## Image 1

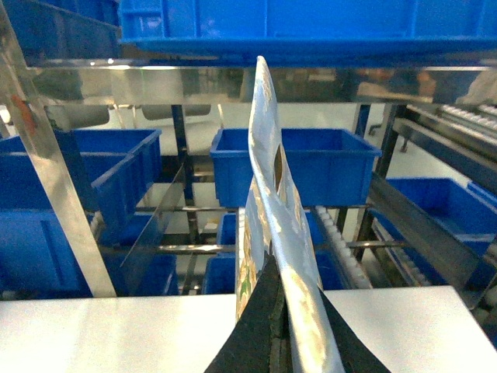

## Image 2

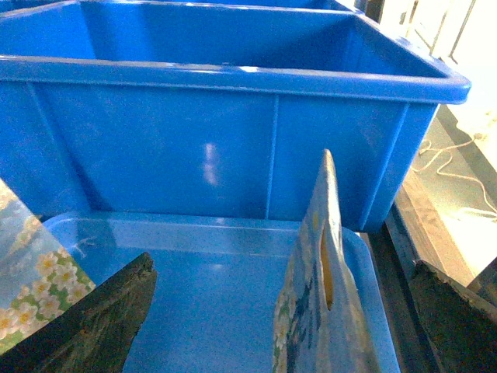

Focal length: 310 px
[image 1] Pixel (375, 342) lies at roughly 43.6 cm from the camera.
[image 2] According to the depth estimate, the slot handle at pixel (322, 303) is 12.9 cm from the camera.
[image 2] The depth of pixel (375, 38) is 40.3 cm.
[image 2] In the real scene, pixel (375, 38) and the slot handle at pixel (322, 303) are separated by 39.2 cm, point to point.
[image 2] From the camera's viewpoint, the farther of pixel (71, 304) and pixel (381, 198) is pixel (381, 198).
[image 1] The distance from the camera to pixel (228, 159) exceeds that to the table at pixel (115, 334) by 39.9 cm.
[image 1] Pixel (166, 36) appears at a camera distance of 28.3 cm.
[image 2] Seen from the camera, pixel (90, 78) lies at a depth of 23.1 cm.
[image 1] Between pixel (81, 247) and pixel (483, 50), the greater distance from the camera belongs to pixel (81, 247).
